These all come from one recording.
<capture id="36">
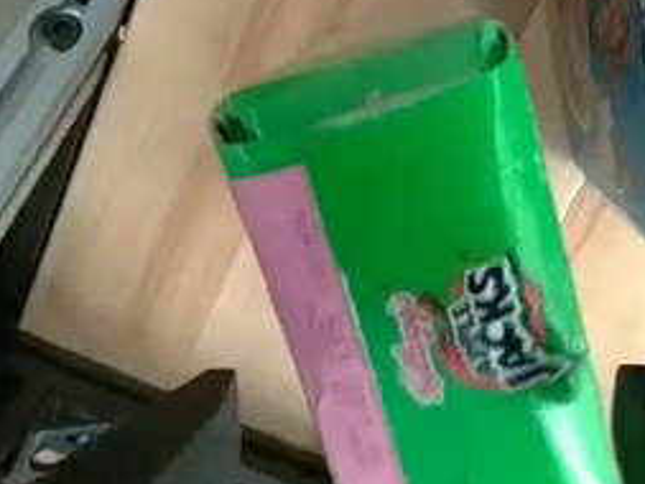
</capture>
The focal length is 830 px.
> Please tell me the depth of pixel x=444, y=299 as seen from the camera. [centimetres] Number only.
11.0
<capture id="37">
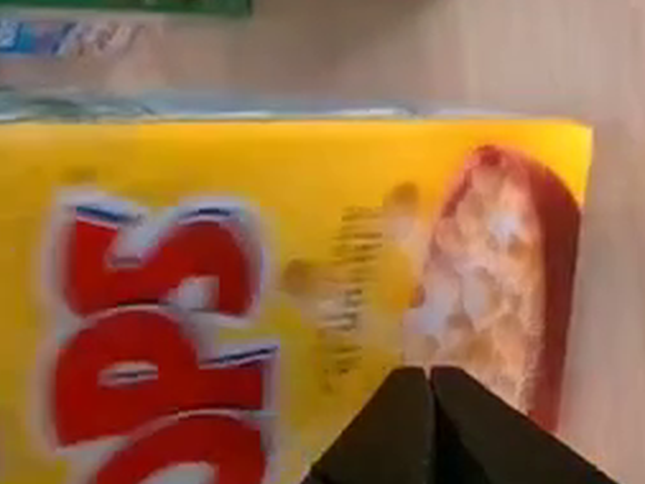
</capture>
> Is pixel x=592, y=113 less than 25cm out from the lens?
Yep.
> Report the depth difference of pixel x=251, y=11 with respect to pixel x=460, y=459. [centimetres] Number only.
12.6
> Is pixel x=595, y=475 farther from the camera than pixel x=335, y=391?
Nope.
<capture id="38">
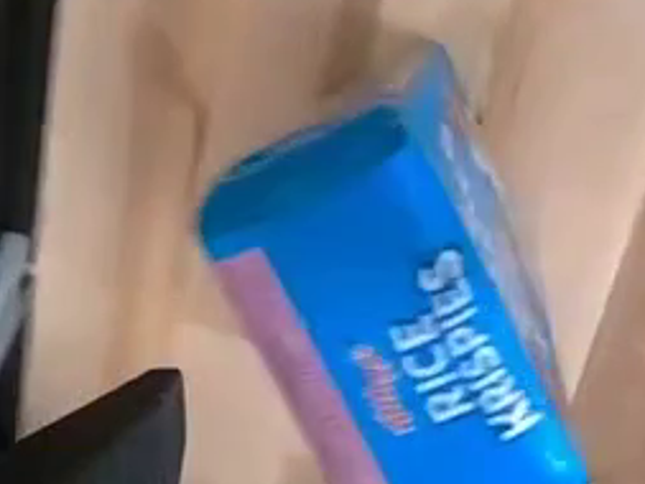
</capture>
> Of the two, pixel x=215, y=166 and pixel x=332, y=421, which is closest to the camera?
pixel x=332, y=421
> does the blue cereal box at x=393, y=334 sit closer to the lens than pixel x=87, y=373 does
Yep.
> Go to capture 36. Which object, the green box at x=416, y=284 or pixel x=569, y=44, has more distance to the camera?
pixel x=569, y=44
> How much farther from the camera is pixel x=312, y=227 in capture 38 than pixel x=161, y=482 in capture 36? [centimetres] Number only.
5.2
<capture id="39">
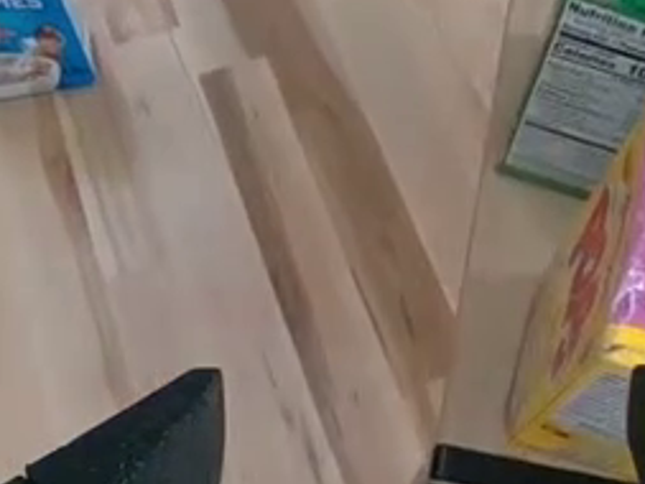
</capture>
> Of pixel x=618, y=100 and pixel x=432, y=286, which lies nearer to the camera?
pixel x=618, y=100
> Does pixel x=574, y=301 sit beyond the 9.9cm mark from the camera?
Yep.
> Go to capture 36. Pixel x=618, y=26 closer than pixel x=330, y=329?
Nope.
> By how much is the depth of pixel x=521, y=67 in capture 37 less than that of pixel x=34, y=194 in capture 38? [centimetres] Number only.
12.8
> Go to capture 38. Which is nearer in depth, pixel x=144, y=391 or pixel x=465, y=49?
pixel x=144, y=391
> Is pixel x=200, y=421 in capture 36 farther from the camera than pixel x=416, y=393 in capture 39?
Nope.
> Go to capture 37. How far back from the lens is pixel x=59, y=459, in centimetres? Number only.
10.3
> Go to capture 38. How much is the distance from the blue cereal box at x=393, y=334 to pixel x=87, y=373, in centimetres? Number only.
19.2
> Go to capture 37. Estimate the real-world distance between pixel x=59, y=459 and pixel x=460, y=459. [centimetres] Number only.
5.1
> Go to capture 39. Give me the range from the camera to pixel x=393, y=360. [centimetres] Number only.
44.9
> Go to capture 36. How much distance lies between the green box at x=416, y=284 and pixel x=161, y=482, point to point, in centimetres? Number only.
4.7
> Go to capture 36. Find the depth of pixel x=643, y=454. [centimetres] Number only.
9.3
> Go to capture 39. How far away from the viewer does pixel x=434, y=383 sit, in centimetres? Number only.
44.3
